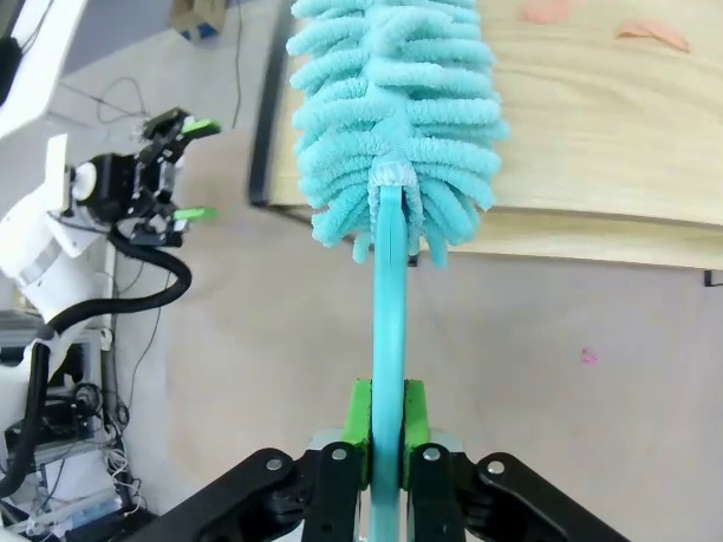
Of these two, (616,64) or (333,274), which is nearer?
(616,64)

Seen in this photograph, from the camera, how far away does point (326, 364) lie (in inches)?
23.12

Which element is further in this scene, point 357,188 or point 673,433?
point 673,433

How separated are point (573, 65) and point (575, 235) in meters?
0.18

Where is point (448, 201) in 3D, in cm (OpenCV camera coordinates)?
(2.7, -2.2, 13.0)

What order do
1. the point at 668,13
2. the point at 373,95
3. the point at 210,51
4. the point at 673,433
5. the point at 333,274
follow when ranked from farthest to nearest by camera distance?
the point at 210,51
the point at 333,274
the point at 673,433
the point at 668,13
the point at 373,95

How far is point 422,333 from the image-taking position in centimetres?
53.5

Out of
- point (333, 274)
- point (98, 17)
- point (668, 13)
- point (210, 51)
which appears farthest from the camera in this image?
point (98, 17)

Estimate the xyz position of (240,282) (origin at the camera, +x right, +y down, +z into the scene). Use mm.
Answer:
(-190, 18, 659)

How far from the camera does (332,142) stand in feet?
0.41

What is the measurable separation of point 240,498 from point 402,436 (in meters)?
0.05

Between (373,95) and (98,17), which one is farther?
(98,17)

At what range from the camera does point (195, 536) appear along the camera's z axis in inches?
2.86

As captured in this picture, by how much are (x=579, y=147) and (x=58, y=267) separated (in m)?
0.54

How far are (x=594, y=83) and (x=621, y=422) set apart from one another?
416mm

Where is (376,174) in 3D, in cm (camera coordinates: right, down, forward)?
(0.4, -2.8, 12.2)

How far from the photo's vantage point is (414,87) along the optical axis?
0.415 ft

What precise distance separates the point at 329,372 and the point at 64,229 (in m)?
0.39

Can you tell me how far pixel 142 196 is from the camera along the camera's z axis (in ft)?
1.47

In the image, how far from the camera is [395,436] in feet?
0.39

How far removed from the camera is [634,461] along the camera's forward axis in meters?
0.41

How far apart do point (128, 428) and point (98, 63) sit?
1121 mm

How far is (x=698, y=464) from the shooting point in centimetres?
36.8
